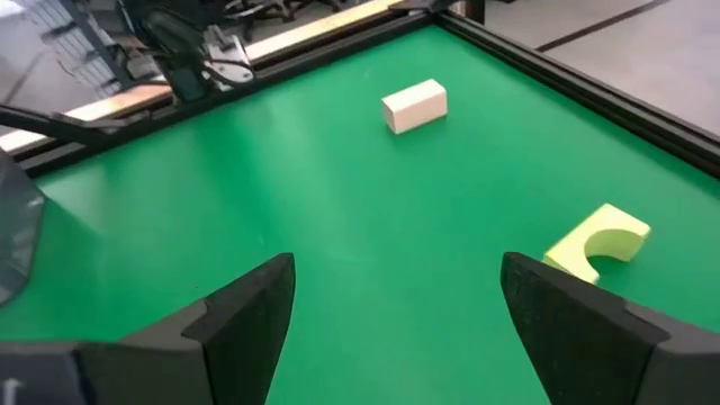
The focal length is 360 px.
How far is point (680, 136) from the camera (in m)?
0.28
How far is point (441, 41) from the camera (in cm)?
50.4
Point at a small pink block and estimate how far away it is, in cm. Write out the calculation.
Pixel: (416, 106)
Edges: (385, 118), (446, 93)
Apparent size = √((446 − 385)² + (118 − 93)²) = 66 px
Real size ≈ 6.7 cm
Depth = focal length × real size / apparent size = 360 × 6.7 / 66 = 36.5 cm
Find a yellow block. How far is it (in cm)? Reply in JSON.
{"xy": [611, 234], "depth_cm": 22.5}
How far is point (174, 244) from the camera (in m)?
0.33
